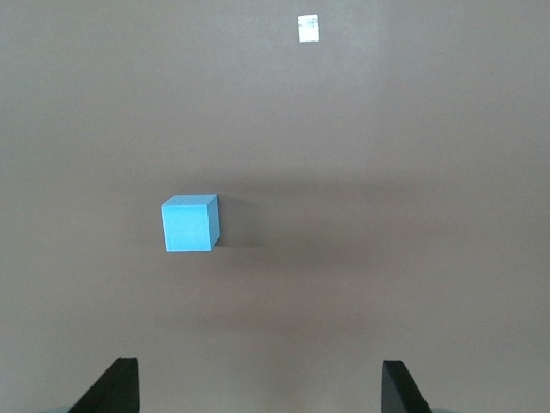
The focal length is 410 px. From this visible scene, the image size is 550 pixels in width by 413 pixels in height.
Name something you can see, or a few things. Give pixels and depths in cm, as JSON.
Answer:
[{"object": "light blue block", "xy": [189, 226], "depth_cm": 52.4}]

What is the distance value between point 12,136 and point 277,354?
19.37 inches

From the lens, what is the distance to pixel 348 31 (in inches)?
19.99

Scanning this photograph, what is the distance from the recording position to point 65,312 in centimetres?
64.2

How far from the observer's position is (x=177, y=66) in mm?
533

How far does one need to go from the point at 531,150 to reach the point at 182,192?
47.2cm

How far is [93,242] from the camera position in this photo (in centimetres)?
60.7

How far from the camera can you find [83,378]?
26.51 inches

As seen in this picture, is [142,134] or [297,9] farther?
[142,134]

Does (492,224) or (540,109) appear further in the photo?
(492,224)

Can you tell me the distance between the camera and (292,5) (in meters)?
0.505

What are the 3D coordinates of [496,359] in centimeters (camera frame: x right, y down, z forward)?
(34.0, 23.5, 61.4)

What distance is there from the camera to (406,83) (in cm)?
51.9

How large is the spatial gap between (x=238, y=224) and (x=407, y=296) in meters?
0.269

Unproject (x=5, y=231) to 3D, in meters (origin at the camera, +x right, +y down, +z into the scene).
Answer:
(-0.394, 0.037, 0.611)

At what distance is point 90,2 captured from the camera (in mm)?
520

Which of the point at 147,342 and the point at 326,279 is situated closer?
the point at 326,279

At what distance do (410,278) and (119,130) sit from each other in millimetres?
454
